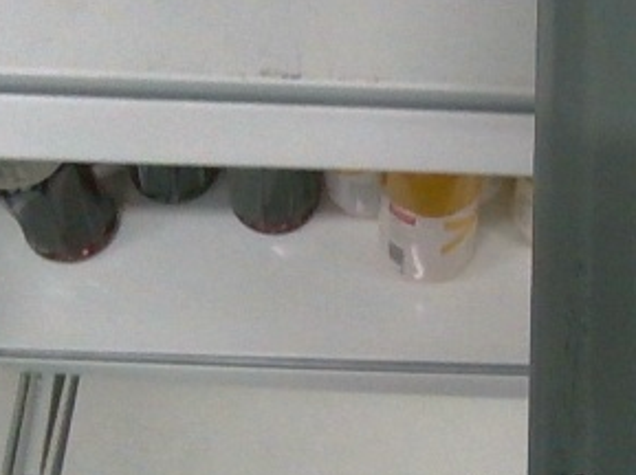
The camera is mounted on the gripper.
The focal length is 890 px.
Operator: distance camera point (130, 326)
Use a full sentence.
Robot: Point (130, 326) has a depth from the camera of 0.619 m.
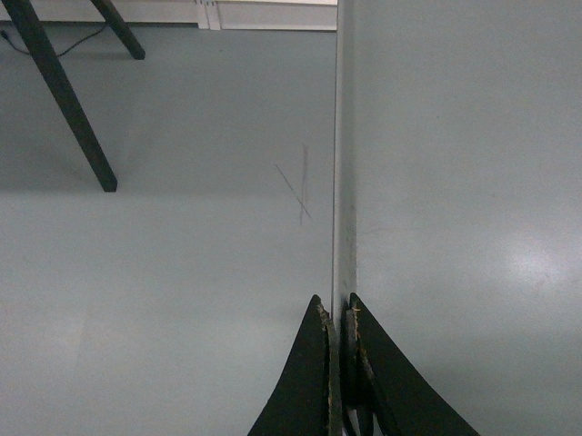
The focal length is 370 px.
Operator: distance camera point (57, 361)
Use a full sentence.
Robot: Point (57, 361) has a depth from the camera of 0.885 m.
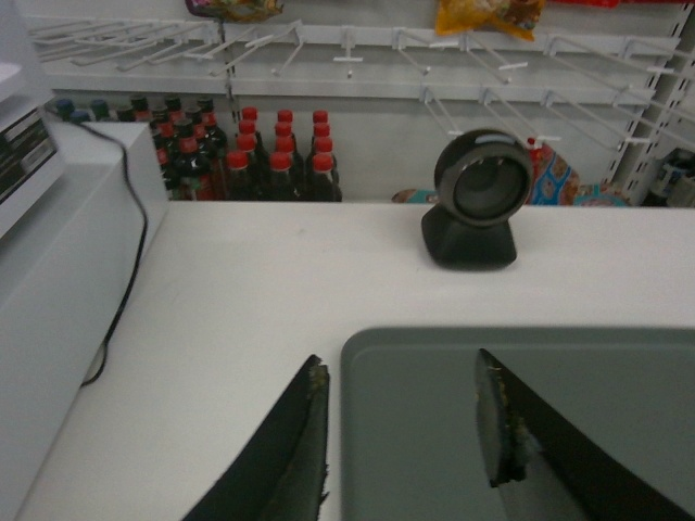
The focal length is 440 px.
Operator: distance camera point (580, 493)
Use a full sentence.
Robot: Point (580, 493) has a depth from the camera of 0.064 m.
